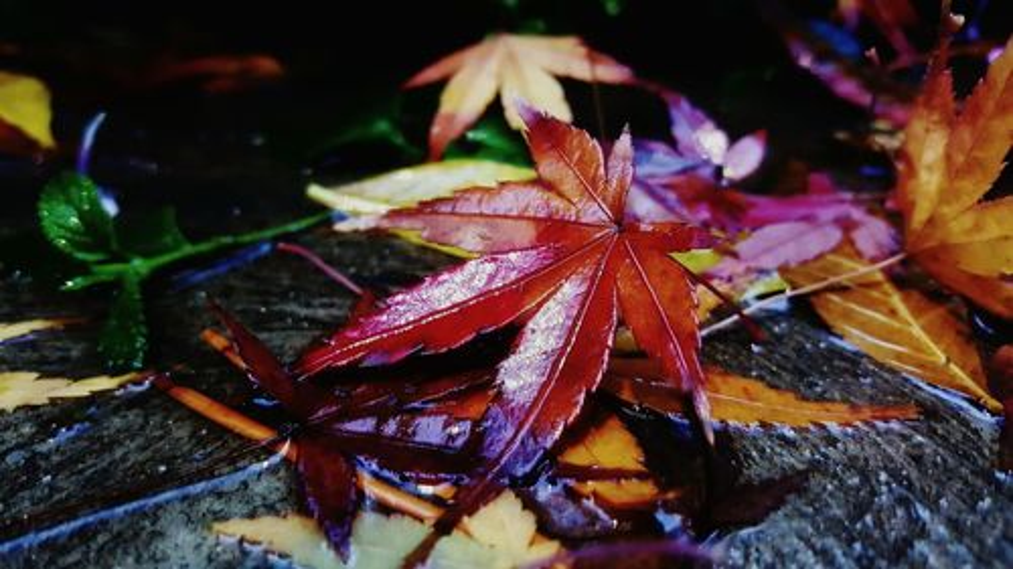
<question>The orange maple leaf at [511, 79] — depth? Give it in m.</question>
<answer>0.222 m.</answer>
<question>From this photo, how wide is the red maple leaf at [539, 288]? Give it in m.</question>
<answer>0.056 m.</answer>
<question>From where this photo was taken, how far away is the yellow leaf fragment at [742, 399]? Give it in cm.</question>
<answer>14.8 cm.</answer>
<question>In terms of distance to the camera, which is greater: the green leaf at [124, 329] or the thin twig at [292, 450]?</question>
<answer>The green leaf.</answer>
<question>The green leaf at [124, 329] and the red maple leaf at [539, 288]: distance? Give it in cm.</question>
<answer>6.7 cm.</answer>
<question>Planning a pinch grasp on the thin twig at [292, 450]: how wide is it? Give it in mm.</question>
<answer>2 mm.</answer>
